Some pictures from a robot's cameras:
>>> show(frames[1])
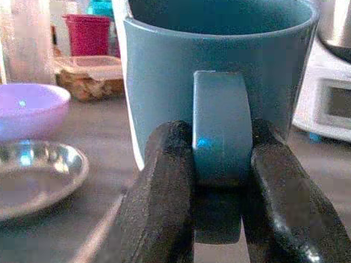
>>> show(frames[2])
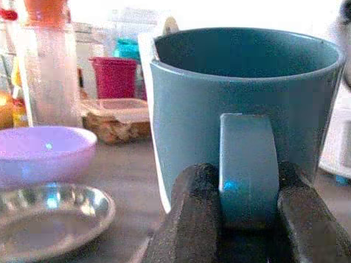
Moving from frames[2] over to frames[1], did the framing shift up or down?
Down.
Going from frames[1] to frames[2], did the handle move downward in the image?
Yes.
